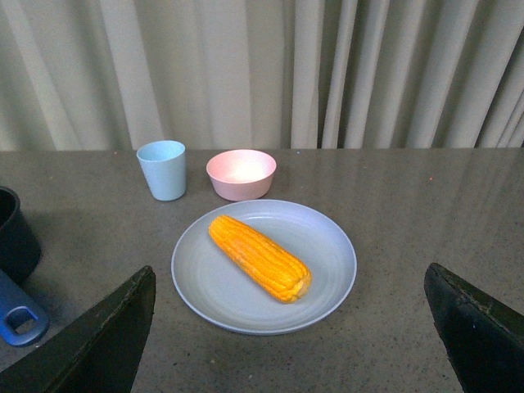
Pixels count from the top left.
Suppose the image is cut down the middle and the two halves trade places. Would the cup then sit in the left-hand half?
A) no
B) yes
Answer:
A
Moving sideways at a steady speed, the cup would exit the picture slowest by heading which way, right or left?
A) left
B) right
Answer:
B
